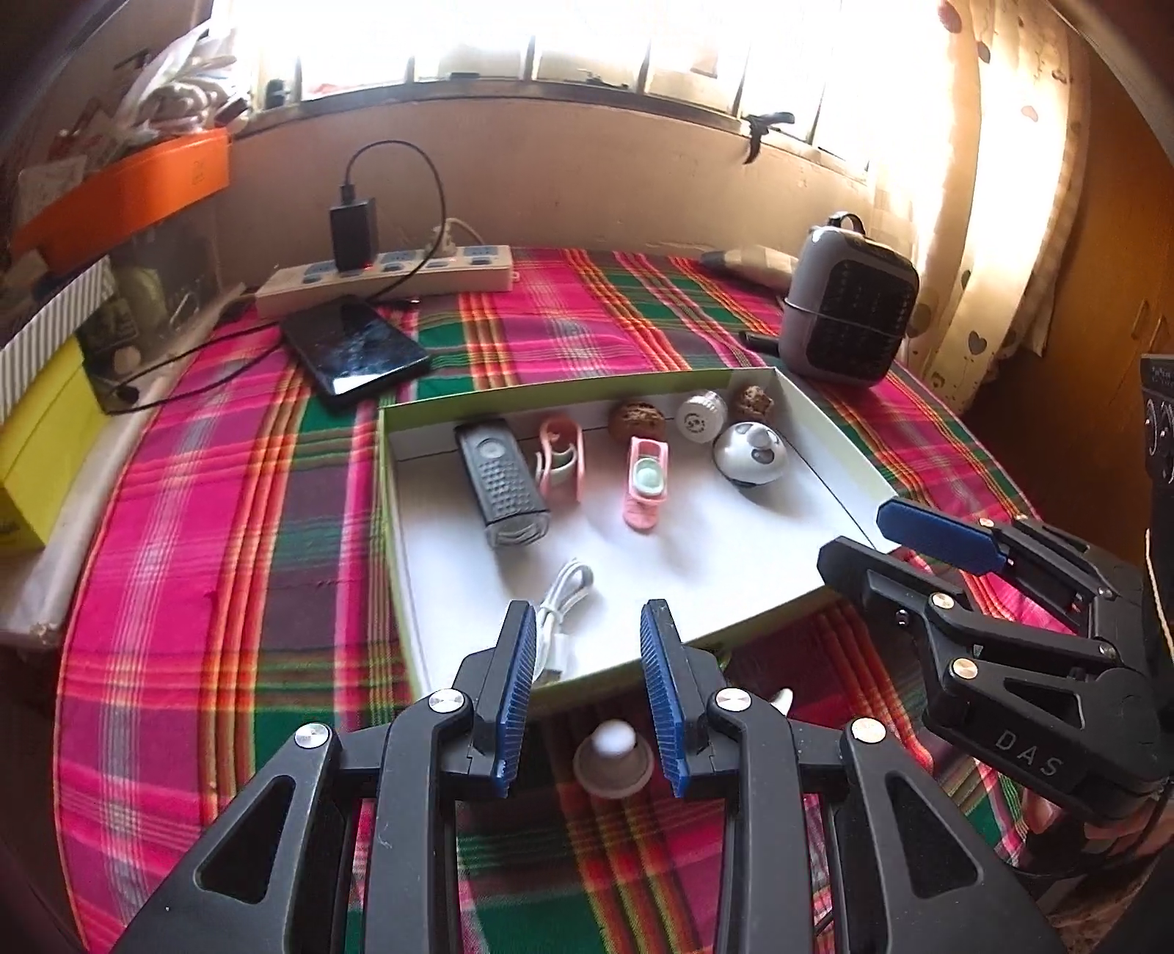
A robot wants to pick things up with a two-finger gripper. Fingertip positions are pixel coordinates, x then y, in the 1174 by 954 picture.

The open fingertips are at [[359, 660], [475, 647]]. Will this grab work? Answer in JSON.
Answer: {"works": true}

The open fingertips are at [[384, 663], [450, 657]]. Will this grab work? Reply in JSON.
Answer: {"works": true}

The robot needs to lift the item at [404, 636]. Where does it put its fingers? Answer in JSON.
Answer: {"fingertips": [[383, 666], [449, 650]]}

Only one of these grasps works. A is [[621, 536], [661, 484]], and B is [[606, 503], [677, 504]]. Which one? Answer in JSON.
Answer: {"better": "B", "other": "finger_hits_object"}

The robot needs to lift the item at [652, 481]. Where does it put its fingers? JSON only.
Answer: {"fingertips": [[601, 485], [679, 498]]}

